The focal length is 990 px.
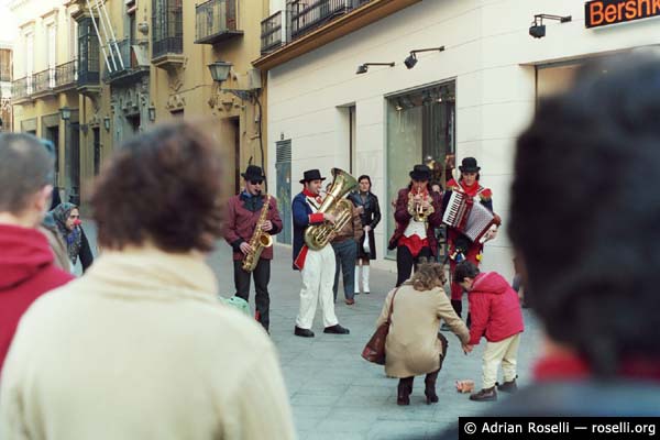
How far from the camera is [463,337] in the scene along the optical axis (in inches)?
293

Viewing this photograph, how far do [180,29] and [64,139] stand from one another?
49.1 feet

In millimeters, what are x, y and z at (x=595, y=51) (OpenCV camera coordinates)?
(3300, -2097, 12281)

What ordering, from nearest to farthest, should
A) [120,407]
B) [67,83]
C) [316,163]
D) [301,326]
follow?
[120,407] < [301,326] < [316,163] < [67,83]

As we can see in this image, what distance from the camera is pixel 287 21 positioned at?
22.8m

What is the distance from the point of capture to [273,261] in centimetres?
2045

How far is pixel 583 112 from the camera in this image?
108 cm

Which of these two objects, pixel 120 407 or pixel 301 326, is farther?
pixel 301 326

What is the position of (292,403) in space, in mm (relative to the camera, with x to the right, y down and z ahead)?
(-286, 1379, 7445)

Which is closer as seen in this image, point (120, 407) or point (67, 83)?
point (120, 407)

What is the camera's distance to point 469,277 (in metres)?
7.84

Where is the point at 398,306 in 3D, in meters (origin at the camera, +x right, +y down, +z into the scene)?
(0.52, 0.65, 7.43)

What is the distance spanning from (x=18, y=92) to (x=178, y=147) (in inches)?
1987

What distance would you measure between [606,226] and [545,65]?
1273 centimetres

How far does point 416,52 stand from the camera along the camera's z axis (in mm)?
15836

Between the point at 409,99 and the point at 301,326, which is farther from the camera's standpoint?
the point at 409,99

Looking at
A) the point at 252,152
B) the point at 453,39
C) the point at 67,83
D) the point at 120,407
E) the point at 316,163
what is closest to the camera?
the point at 120,407

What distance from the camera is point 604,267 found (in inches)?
40.6

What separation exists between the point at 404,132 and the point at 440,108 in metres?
1.64

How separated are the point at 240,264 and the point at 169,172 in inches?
333

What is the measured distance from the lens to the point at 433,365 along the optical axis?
7.34 meters

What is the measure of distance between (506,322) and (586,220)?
644 cm

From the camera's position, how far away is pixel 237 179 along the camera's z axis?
27922 mm
